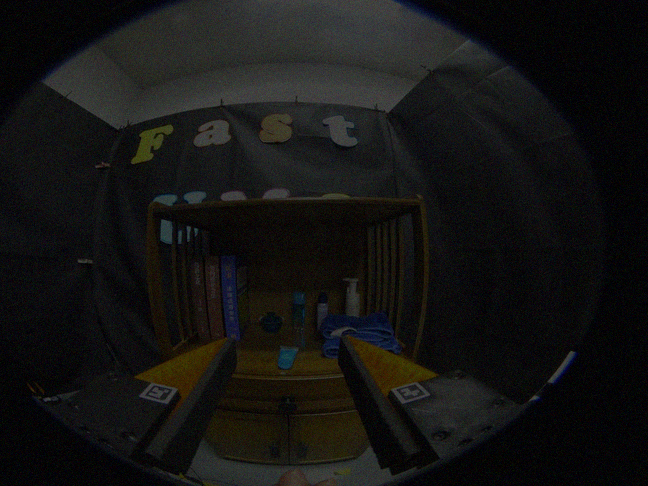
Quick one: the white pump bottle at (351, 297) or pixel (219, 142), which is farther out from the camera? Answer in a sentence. Pixel (219, 142) is further away.
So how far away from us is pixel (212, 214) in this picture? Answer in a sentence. I'd say 426 mm.
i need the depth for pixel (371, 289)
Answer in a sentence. It's about 705 mm away.
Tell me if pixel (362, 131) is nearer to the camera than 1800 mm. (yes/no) yes
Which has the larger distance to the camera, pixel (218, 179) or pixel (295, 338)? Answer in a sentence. That would be pixel (218, 179).
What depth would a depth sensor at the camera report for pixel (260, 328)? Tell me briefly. Somewhere near 621 mm.
